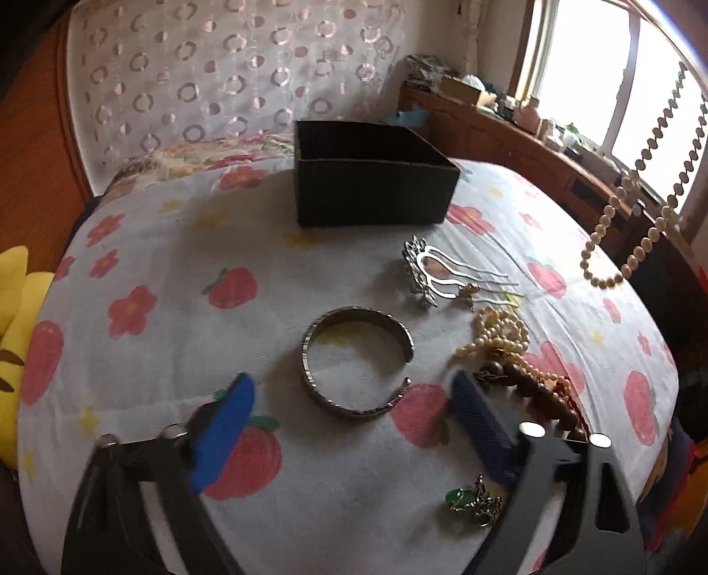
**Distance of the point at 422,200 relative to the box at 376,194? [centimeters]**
about 3.9 centimeters

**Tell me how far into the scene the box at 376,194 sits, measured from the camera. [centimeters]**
about 19.1 centimeters

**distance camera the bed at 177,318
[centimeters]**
about 14.2 centimeters

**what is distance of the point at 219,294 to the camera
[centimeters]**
about 15.7 centimeters

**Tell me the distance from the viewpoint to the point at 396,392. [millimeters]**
about 130 millimeters

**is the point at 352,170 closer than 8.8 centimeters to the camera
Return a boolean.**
false

